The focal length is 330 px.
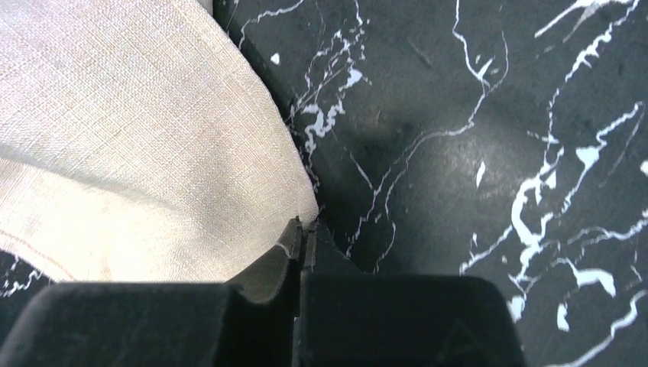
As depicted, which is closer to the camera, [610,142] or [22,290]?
[610,142]

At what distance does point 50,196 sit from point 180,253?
8.3 cm

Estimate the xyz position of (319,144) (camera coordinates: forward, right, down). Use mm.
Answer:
(150, -2, -19)

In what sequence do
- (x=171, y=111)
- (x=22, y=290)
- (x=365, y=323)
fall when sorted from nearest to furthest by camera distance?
(x=365, y=323), (x=171, y=111), (x=22, y=290)

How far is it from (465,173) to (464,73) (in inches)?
1.60

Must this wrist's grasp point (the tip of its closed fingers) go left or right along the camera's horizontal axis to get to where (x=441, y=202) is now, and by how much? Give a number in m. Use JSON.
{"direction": "right", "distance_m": 0.058}

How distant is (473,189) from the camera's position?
0.14m

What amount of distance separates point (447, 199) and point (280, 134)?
0.08 metres

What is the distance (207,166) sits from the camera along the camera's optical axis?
15.4cm

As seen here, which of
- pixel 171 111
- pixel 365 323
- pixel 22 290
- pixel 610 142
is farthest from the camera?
pixel 22 290

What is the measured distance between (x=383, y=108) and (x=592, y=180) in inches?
3.39

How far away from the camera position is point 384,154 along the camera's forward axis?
0.474 ft

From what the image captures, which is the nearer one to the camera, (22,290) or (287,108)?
(287,108)

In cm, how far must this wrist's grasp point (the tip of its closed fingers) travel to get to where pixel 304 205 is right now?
1.0

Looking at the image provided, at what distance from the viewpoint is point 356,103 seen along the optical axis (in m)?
0.14

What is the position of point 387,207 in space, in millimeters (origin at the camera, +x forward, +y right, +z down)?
(147, 28, 9)

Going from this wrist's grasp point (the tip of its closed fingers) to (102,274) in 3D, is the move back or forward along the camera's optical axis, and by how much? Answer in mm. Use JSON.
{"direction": "forward", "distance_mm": 31}

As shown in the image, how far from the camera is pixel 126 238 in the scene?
17.0cm

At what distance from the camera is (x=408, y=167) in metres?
0.14

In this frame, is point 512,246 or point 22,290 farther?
point 22,290

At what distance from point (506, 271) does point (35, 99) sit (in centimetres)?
21.0

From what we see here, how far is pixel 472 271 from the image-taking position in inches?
5.62

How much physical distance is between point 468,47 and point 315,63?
0.207ft

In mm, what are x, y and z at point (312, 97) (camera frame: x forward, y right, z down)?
(148, -6, -40)

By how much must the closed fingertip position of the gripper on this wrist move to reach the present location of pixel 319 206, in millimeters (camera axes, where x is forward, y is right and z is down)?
(6, 5, -9)

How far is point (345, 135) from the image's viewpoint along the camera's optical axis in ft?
0.48

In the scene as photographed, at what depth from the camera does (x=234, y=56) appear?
0.15 m
